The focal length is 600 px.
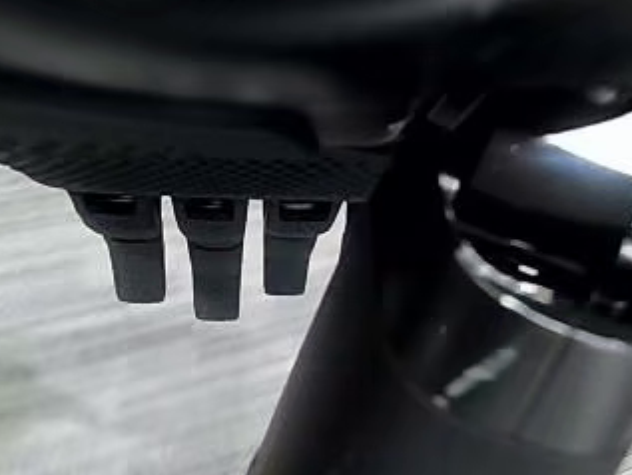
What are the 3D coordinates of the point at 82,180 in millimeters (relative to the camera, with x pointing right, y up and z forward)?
(-33, 8, 86)

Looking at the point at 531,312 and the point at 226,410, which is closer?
the point at 531,312

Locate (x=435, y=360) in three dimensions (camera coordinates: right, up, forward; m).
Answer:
(0.011, -0.012, 0.057)

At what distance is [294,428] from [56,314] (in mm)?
507

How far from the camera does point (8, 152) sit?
0.246ft

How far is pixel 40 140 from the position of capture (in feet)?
0.234

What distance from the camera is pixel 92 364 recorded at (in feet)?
1.723

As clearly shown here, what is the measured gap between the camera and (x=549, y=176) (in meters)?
0.058

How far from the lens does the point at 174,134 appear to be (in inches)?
2.75

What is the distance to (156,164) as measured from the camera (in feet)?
0.263

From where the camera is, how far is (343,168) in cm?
7.3

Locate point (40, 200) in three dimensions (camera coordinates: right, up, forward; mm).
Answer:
(-246, 31, 540)

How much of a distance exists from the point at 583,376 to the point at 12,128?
0.210 ft

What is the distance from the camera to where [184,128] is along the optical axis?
0.221ft

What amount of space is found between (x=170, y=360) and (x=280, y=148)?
0.509m

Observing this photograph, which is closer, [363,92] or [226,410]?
[363,92]

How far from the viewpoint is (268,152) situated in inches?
2.85

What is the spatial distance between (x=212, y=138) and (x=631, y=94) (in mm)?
41

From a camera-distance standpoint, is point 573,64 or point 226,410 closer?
point 573,64

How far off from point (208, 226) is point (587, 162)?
0.102 metres
